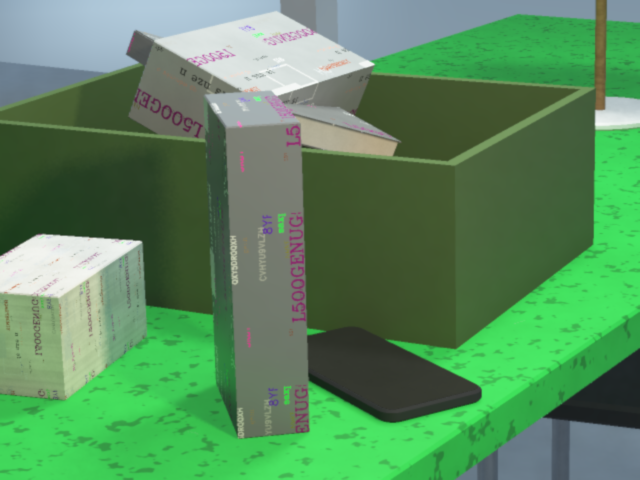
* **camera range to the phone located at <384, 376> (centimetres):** 111.5
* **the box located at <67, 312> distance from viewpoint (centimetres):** 110.7
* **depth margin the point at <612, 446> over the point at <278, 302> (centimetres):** 245.2
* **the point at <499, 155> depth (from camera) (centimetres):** 121.5
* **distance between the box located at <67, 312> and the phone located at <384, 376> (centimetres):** 19.3
